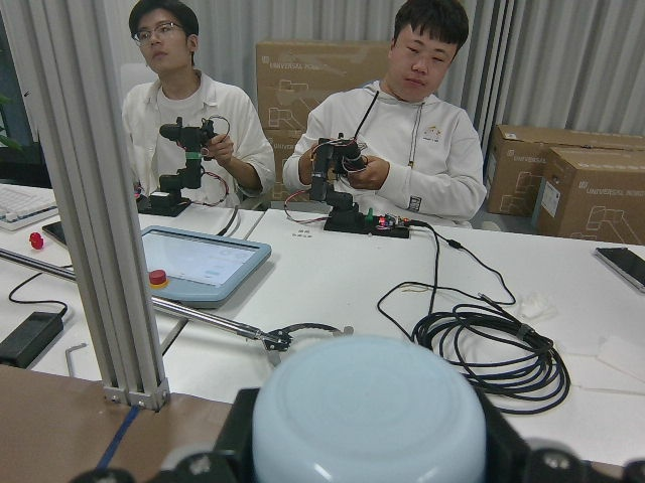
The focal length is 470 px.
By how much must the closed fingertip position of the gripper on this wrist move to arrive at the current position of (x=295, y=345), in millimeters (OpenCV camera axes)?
(-61, 105, 559)

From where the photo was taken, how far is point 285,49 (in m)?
2.517

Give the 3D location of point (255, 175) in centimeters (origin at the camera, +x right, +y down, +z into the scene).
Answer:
(-22.3, -19.3, 142.8)

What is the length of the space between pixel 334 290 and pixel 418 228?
329 mm

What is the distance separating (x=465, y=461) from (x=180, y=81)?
145.8 cm

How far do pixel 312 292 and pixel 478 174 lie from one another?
722 millimetres

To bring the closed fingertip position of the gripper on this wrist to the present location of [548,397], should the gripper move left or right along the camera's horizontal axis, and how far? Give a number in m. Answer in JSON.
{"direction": "right", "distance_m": 0.293}

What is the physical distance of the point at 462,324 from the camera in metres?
0.749

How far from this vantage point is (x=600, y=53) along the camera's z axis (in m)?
2.652

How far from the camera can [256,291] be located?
84.9cm

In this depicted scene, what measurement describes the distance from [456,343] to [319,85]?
2143 mm

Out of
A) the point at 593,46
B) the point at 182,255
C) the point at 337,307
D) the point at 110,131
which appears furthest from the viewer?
the point at 593,46

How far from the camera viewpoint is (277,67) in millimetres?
2564

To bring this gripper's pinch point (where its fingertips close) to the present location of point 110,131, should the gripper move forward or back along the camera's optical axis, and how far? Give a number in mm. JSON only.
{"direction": "forward", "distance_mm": 217}

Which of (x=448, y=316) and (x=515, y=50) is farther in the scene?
(x=515, y=50)

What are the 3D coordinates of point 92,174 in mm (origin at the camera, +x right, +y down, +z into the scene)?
(-197, -53, 388)

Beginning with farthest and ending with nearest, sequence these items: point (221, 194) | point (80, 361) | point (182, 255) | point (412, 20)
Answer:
point (221, 194)
point (412, 20)
point (182, 255)
point (80, 361)

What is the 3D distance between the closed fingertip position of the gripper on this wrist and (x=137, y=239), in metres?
0.334

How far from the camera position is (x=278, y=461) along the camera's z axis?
4.23 inches

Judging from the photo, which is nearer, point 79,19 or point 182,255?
point 79,19

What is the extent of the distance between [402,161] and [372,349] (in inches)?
48.48

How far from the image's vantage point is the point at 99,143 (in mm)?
376

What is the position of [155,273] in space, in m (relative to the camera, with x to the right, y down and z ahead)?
(-0.293, 0.059, 0.793)

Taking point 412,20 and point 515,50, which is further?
point 515,50

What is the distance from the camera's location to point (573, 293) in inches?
34.34

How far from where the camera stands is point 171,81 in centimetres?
138.6

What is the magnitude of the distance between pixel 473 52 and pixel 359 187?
1924mm
